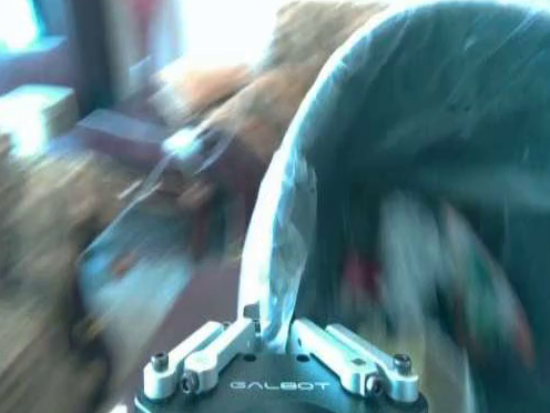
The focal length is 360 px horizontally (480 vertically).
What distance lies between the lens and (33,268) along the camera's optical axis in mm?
860

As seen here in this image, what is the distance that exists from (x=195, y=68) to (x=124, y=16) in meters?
0.879

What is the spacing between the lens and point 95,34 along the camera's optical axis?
6.921 feet

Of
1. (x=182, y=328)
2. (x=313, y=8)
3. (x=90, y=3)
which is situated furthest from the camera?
(x=90, y=3)

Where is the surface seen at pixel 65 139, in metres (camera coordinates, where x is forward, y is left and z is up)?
(1.763, 1.071, 0.258)

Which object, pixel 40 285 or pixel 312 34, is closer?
pixel 40 285

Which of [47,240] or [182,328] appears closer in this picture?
[182,328]

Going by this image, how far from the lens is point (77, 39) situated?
77.94 inches

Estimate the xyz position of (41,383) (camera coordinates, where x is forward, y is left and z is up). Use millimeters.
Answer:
(816, 551, -313)

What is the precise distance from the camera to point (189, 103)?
1718 millimetres

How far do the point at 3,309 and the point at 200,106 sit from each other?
104.9 cm

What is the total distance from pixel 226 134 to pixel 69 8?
4.223 feet

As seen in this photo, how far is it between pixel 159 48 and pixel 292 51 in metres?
0.995

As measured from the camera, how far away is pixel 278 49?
5.692 feet

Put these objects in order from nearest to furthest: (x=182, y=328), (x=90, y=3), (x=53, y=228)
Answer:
(x=182, y=328) < (x=53, y=228) < (x=90, y=3)

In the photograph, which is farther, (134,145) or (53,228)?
(134,145)

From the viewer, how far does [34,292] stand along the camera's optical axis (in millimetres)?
881

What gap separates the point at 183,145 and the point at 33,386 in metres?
0.916

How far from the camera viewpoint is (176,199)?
157.6 centimetres

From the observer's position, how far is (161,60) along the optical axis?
7.409ft

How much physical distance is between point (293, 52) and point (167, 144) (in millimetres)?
675

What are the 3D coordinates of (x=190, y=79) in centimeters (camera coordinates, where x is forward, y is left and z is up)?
(173.1, 41.7, 46.9)

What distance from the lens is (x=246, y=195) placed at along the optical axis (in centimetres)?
137.6
